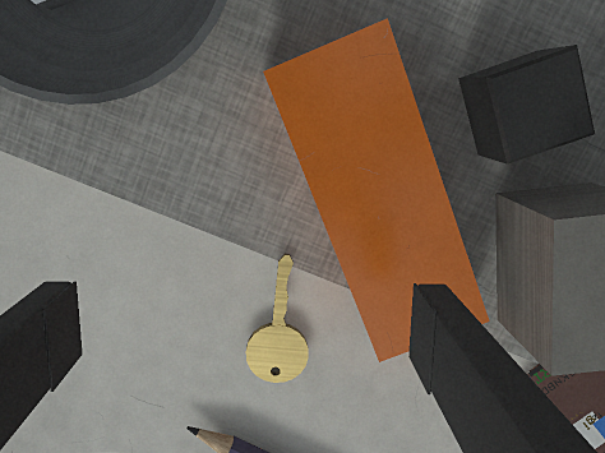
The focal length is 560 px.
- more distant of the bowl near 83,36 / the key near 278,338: The key
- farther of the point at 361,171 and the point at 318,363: The point at 318,363
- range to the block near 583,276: 0.18m
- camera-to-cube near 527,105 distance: 0.18m
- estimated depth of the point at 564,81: 0.18m
